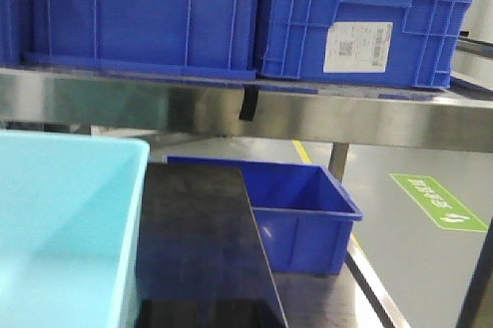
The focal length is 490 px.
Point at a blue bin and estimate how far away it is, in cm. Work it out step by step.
Pixel: (359, 30)
Edge pixels: (257, 31), (458, 31)
Size in the image = 458 - 257 = 201 px
True size ≈ 30.5 cm
Distance = focal length * true size / size in the image = 490 * 30.5 / 201 = 74.4 cm
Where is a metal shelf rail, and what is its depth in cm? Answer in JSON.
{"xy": [342, 116], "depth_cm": 60.5}
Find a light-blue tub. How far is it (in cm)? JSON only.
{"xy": [25, 217], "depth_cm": 39.2}
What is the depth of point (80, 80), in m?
0.58
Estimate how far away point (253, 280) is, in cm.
40.3
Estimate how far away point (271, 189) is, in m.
1.43
